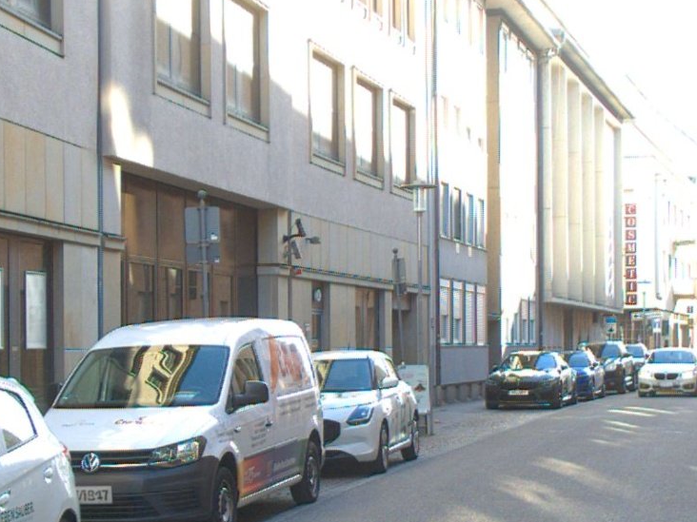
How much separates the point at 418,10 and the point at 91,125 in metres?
19.6

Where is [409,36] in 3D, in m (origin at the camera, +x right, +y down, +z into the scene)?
(1.44, -5.11, 37.06)

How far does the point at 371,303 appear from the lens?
34.5 metres

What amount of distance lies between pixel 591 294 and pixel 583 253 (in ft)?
5.51

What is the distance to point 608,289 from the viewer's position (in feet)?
239

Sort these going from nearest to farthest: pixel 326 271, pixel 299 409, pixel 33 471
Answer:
pixel 33 471 < pixel 299 409 < pixel 326 271

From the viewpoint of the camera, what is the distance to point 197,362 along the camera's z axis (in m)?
14.3

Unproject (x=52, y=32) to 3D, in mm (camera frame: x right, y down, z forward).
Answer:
(-3518, -2594, 18320)

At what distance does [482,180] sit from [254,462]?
1283 inches

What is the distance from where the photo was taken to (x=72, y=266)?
18.8 m

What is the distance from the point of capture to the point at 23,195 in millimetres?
17285

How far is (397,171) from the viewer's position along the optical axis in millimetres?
36157

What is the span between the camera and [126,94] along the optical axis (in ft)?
67.2

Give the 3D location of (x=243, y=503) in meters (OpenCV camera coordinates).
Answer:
(-0.89, 1.95, 12.89)

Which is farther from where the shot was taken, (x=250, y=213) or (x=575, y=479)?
(x=250, y=213)

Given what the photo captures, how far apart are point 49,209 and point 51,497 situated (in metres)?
9.37

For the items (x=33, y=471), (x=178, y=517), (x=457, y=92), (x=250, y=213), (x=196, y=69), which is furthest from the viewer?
(x=457, y=92)

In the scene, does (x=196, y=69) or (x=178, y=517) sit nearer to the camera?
(x=178, y=517)

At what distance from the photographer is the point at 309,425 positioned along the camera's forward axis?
49.7ft

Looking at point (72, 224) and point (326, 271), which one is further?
point (326, 271)

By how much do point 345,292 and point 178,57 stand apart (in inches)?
374

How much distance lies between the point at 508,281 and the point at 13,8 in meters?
33.1

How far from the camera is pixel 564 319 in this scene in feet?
204
